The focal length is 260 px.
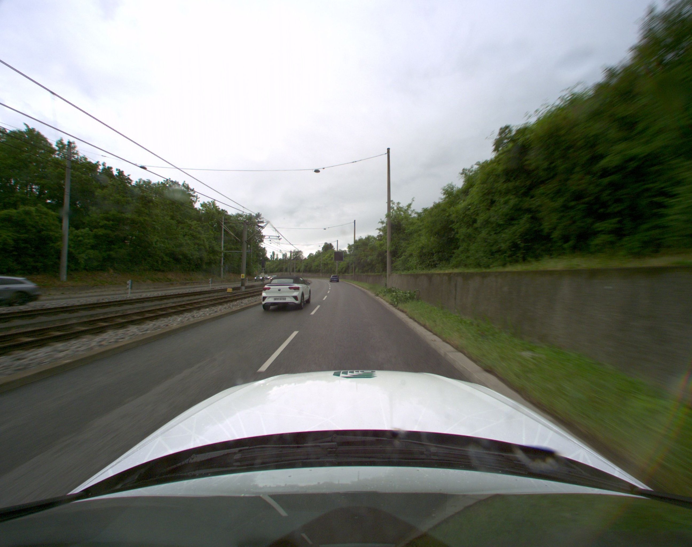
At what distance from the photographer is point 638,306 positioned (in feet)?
10.4

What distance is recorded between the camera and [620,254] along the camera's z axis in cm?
537

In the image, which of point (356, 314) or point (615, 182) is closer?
point (615, 182)

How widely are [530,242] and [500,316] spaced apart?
358 cm

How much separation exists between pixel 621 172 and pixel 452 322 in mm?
4054

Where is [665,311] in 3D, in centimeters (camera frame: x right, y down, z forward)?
(353, 43, 291)

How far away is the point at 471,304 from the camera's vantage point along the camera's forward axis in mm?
6892

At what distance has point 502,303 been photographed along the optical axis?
5775mm

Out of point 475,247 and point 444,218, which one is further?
point 444,218

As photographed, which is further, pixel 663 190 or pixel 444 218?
pixel 444 218

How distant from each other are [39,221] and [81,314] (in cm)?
1781

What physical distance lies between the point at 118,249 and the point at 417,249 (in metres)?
29.4

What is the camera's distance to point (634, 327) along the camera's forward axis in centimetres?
319

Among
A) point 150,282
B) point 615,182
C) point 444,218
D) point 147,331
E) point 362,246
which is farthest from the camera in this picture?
point 362,246

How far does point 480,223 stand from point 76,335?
11.6 meters

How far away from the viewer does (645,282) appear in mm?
3118

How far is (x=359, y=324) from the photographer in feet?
25.8

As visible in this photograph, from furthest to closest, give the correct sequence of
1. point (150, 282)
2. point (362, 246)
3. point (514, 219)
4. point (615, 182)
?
point (362, 246) > point (150, 282) > point (514, 219) > point (615, 182)

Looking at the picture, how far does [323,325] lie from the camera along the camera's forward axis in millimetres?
7892

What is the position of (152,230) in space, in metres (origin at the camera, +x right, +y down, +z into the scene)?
(-23.05, -4.82, 30.16)

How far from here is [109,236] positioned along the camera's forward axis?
25343 mm

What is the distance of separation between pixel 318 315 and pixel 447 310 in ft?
15.0

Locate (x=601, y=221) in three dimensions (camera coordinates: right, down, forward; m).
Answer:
(5.67, -1.14, 5.86)
